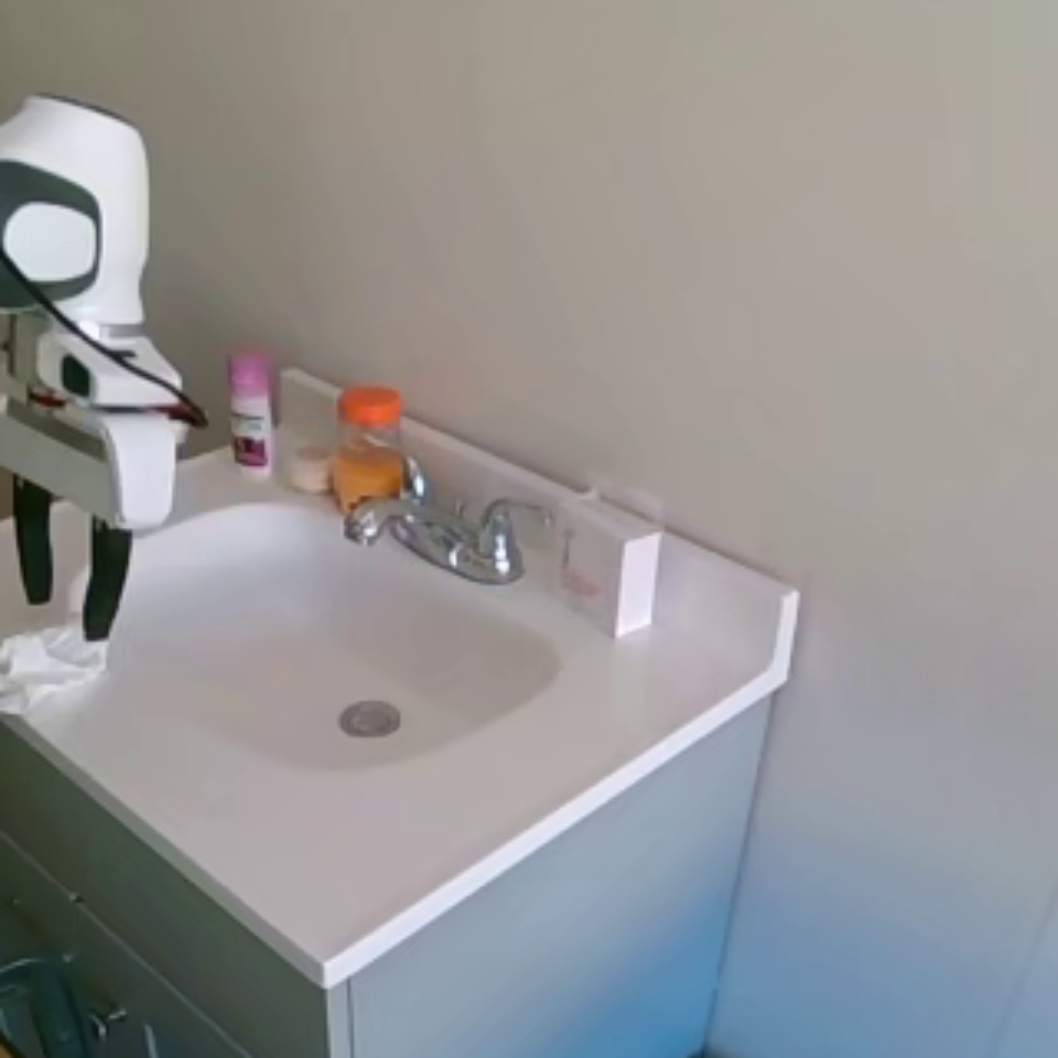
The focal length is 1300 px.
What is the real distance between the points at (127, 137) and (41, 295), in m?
0.128
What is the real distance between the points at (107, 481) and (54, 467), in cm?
7.0
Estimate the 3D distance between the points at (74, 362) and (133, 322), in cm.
6.9
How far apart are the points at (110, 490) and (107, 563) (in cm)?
6.6
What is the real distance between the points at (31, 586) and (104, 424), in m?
0.193
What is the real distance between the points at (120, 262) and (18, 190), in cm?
10.5
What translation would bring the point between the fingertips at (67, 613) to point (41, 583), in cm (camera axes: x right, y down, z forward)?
-2.7, -2.4, 2.0
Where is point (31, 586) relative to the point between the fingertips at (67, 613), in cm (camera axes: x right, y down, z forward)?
-3.2, -2.1, 1.5
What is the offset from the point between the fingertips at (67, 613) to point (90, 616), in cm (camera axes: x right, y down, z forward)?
3.1, 0.6, -4.3
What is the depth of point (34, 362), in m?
0.857
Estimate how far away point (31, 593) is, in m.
0.982
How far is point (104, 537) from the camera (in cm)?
89.4
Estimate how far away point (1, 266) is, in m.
0.759
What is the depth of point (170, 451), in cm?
86.6
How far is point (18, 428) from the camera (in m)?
0.934
